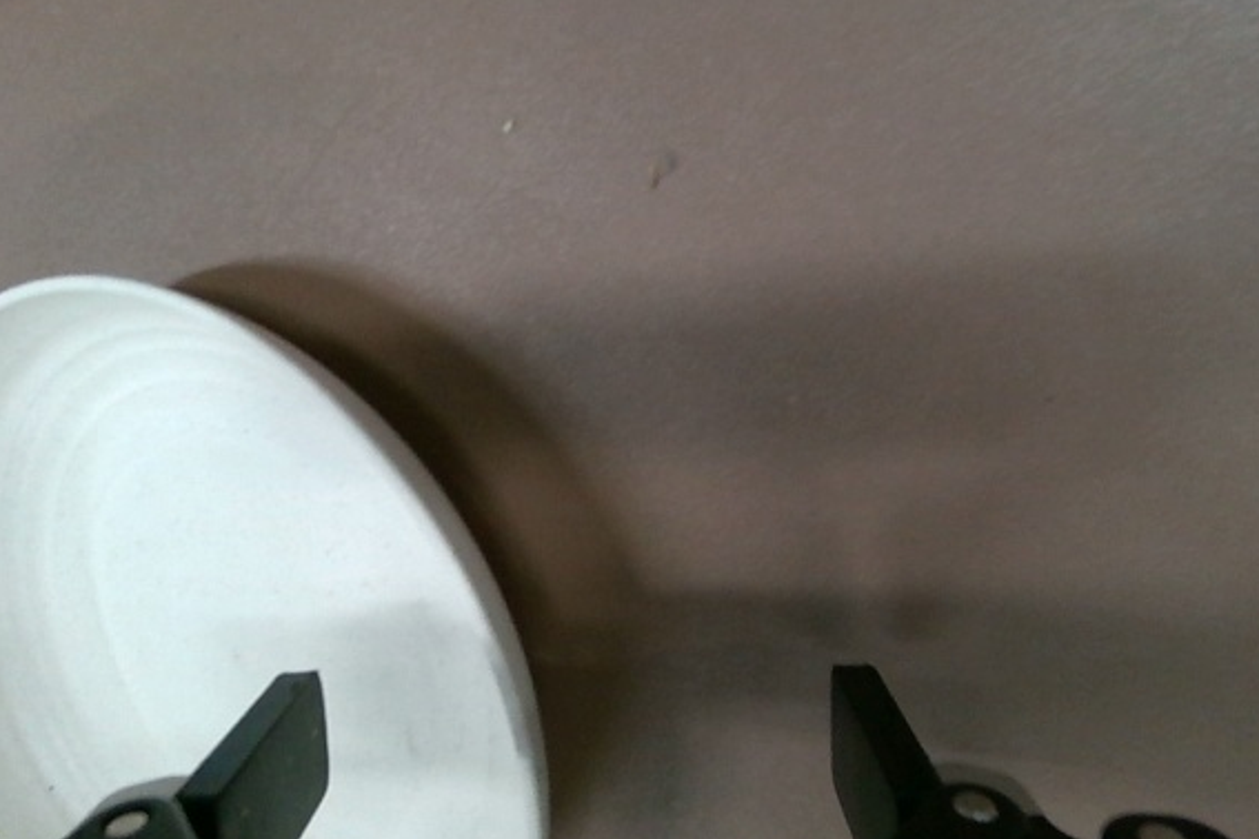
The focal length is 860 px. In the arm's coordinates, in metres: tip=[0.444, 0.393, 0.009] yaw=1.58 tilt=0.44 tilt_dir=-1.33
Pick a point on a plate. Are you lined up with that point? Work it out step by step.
Plate: at (169, 513)
Spot straight below the gripper: (607, 653)
Error right in the image: about -0.122 m
Error up in the image: about 0.012 m
Image right, in the arm's axes = (cos(yaw), sin(yaw)) = (cos(1.58), sin(1.58)) = (-0.009, 1.000)
Image up, in the arm's axes = (-sin(yaw), cos(yaw)) = (-1.000, -0.009)
Move = error right * image right + error up * image up = -0.122 * (-0.009, 1.000) + 0.012 * (-1.000, -0.009) = (-0.011, -0.122) m
Goal = tip + move = (0.444, 0.393) + (-0.011, -0.122) = (0.433, 0.271) m
Distance to move = sqrt((-0.011)^2 + (-0.122)^2) = 0.122 m
Lined up (within 0.02 m)? 0.122 >= 0.02, so no
